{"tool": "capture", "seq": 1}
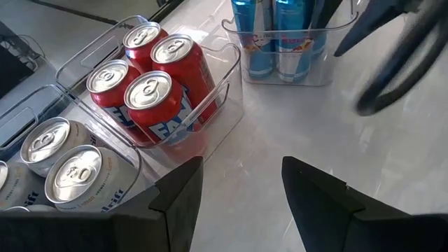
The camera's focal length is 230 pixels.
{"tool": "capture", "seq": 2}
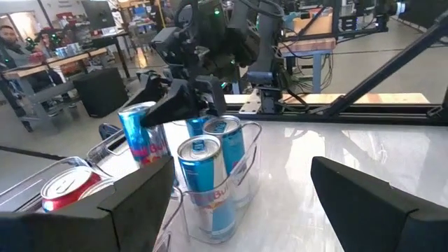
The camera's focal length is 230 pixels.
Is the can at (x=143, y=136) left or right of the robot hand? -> left
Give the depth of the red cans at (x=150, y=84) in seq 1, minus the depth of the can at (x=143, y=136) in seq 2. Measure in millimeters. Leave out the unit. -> -58
